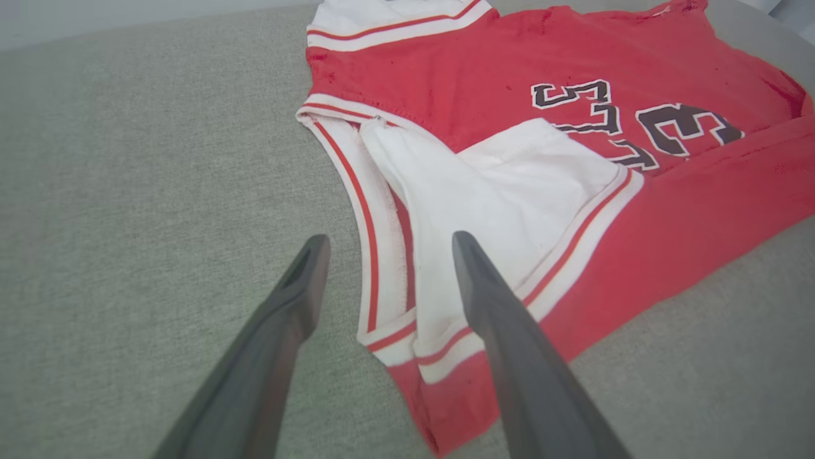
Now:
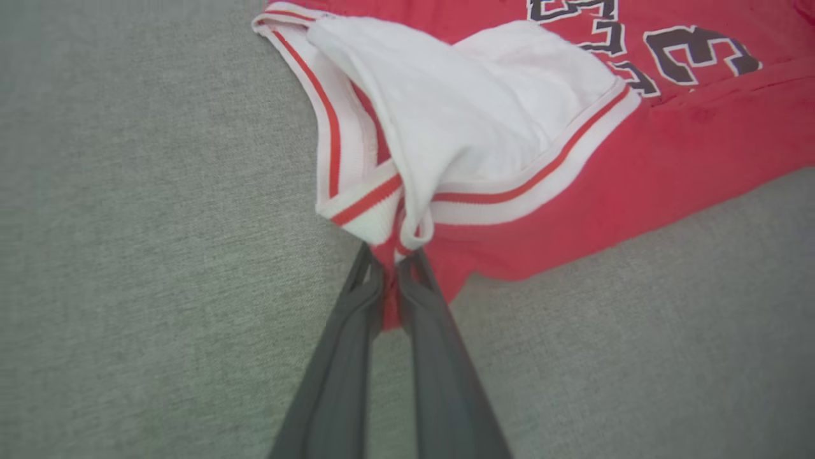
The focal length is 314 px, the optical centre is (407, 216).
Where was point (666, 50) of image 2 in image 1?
[657, 125]
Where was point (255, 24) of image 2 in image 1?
[298, 115]
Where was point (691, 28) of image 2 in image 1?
[677, 105]
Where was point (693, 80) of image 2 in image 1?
[684, 152]
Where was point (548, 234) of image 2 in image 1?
[576, 305]
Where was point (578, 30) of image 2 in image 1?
[578, 113]
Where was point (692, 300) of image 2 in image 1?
[711, 360]
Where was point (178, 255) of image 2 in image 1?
[232, 334]
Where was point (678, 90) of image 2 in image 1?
[674, 161]
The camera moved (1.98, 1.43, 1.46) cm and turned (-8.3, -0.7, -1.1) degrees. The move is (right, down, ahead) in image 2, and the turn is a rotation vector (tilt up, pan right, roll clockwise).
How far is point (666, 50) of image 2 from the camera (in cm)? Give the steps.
In image 1: (657, 125)
Lens distortion: too large to triangulate
Depth ≈ 19.7 cm
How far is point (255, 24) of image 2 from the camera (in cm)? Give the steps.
In image 1: (298, 115)
Lens distortion: small
Without the rotation = (298, 115) rotated by (8.3, 0.7, 1.1) degrees = (298, 60)
Parallax in x = 298 - 255 = 43 px
Pixels from centre = 298 - 407 = -109 px
Depth = (focal length · move right - pixels from centre · move ahead) / parallax = (314 · 1.98 - (-109) · 1.46) / 43 = (621.72 - (-159.14)) / 43 = 780.86 / 43 = 18.2 cm
